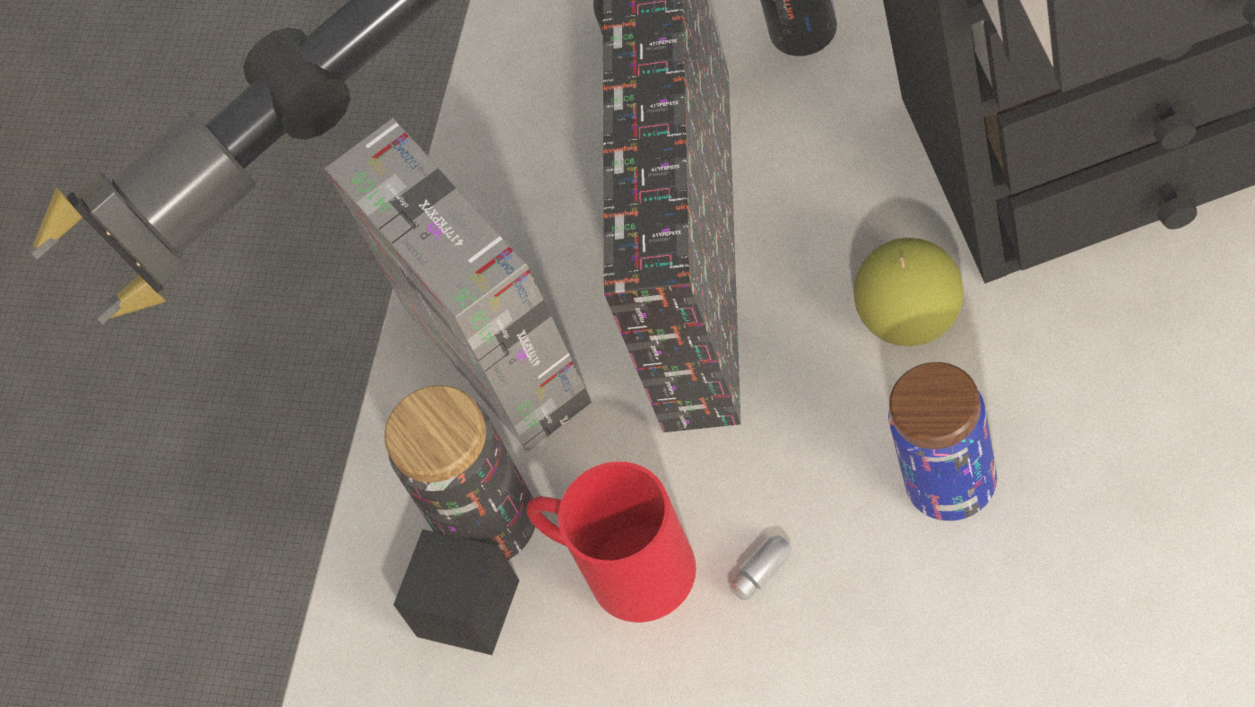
Q1. If you stretched a string from the plug at (760, 567) straight to the mug at (618, 529), how long would it be (m)?
A1. Approx. 0.11 m

Q2. How much larger is the depth of pixel (231, 561) than that of the plug at (760, 567) (m)?
A2. Approx. 0.83 m

Q3. please estimate depth for the jar at (942, 440)
I need it in m.
A3. Approx. 1.60 m

Q4. Say the depth of the block at (456, 591). I need it in m.
A4. Approx. 1.69 m

Q5. What is the distance between the camera and the mug at (618, 529) (m)?
A5. Approx. 1.74 m

Q6. Roughly how far is the jar at (942, 440) from the block at (456, 591) in the actual scene (m)?
A6. Approx. 0.35 m

